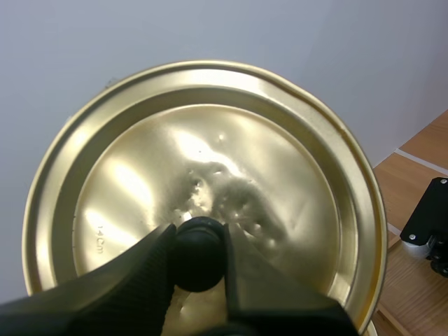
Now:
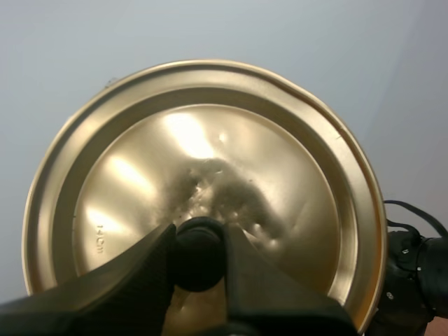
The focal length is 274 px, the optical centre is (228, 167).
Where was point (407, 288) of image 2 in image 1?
hidden
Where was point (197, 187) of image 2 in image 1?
moved
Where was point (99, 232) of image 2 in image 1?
moved
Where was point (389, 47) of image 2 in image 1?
out of view
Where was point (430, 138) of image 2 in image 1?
[373, 63]
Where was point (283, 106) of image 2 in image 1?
moved
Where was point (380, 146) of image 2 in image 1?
[325, 70]
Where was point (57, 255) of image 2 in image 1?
moved
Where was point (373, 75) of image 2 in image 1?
out of view
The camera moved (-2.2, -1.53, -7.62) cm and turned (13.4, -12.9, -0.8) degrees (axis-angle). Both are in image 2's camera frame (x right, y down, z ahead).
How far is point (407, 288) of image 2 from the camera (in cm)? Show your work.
Same point in image 1: hidden, so can't triangulate
Estimated depth ≈ 20.5 cm
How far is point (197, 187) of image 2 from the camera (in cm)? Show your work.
Same point in image 1: it moved, so can't triangulate
Estimated depth ≈ 13.6 cm
